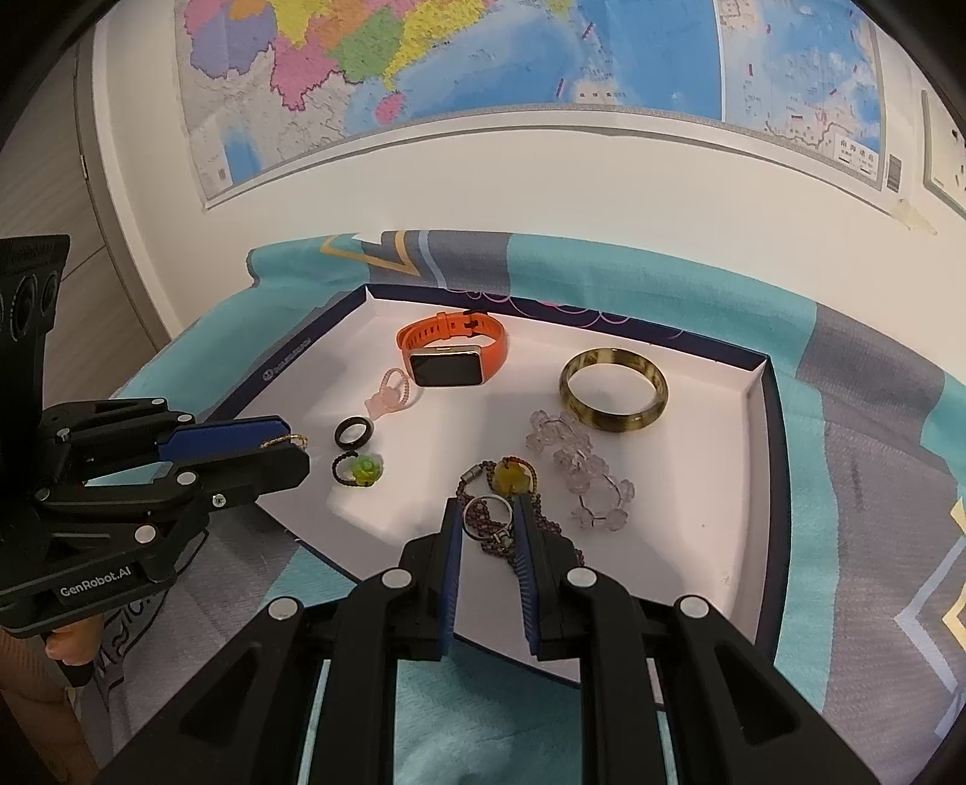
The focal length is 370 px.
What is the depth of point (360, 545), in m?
0.15
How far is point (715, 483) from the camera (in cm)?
15.2
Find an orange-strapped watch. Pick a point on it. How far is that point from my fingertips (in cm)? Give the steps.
Where the fingertips would meet: pixel (488, 519), depth ≈ 12.9 cm
Orange-strapped watch: pixel (441, 366), depth ≈ 20.9 cm
Ahead = object depth - fingertip depth = 20.9 - 12.9 = 8.0 cm
Right of the fingertips ≈ -2.6 cm
Down from the fingertips ≈ -6.6 cm
Distance = √(ahead² + right² + down²) = √(8.0² + (-2.6)² + (-6.6)²) = 10.7 cm
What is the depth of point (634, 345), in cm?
20.7
